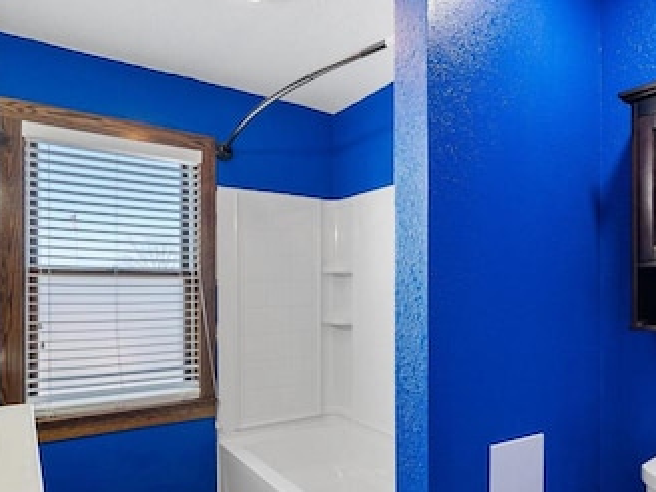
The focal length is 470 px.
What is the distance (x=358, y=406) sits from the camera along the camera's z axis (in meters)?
2.83

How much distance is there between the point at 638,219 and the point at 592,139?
0.35 metres

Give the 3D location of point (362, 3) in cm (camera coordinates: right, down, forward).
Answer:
(13, -97, 207)

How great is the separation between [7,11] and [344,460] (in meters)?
2.77

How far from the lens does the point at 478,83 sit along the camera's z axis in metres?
1.38

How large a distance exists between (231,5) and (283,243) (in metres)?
1.32

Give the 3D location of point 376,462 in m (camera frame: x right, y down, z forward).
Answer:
(0.27, 1.25, 2.57)

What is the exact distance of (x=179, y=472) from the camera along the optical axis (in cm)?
242

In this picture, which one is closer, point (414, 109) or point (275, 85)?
point (414, 109)

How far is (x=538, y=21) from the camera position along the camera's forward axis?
158cm

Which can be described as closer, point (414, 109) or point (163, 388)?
point (414, 109)

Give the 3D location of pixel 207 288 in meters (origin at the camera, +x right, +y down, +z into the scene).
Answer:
(-0.69, 0.26, 2.63)

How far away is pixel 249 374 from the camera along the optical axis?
8.92ft

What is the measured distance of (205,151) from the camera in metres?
2.69

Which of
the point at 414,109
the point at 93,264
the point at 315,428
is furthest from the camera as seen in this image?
the point at 315,428

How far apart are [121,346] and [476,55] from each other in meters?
2.11

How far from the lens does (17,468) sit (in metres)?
1.02

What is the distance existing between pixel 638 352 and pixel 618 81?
92cm

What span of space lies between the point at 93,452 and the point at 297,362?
125cm

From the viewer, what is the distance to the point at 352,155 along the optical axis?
3.08 metres

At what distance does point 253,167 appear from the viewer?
288cm

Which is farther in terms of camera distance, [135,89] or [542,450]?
[135,89]

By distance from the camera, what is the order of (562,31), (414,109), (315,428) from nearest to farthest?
(414,109)
(562,31)
(315,428)
